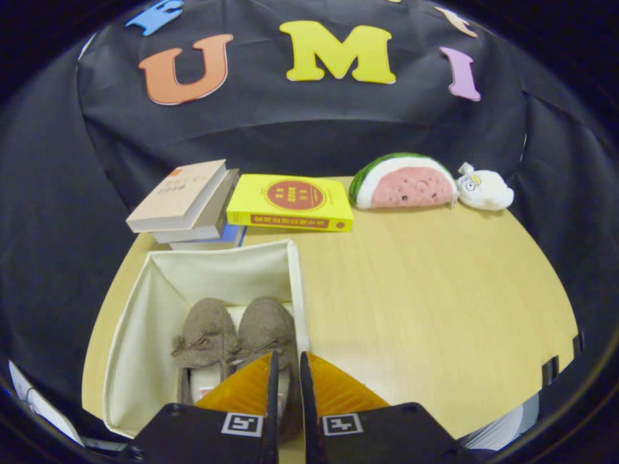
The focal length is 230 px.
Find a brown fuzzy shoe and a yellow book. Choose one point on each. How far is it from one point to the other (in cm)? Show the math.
Brown fuzzy shoe: at (209, 333), depth ≈ 25.2 cm
Yellow book: at (276, 201), depth ≈ 48.8 cm
Offset in the image plane ≈ 25.1 cm
Depth offset = 48.8 − 25.2 = 23.6 cm
Straight-line distance = √(offset in the image plane² + depth offset²) = √(25.1² + 23.6²) = 34.5 cm
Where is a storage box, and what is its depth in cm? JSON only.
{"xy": [241, 274], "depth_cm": 27.8}
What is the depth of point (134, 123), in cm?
54.0
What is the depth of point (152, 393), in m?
0.176
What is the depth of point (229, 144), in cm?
67.9
